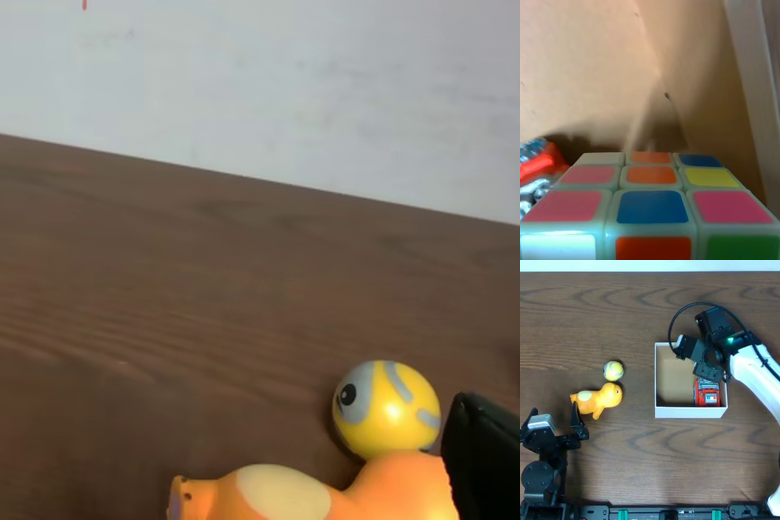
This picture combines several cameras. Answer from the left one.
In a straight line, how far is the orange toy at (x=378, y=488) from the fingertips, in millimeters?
roughly 164 mm
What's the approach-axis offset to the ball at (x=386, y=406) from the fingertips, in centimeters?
roughly 12.8 cm
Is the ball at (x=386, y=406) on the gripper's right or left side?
right
